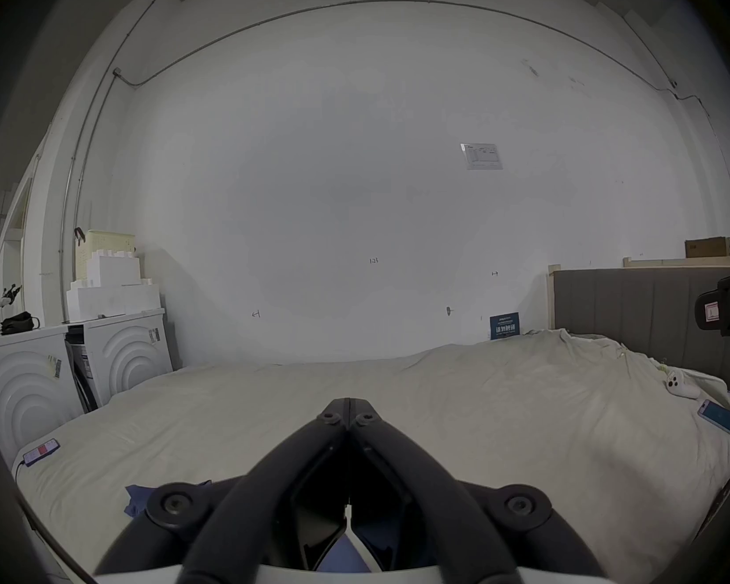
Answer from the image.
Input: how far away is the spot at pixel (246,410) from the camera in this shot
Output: 663 millimetres
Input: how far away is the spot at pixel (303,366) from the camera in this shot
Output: 1099 millimetres
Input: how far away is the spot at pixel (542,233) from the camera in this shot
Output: 1144 millimetres
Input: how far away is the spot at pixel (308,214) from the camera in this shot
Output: 1200 millimetres
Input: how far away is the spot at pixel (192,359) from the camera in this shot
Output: 1266 millimetres
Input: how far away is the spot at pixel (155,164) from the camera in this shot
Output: 1224 millimetres
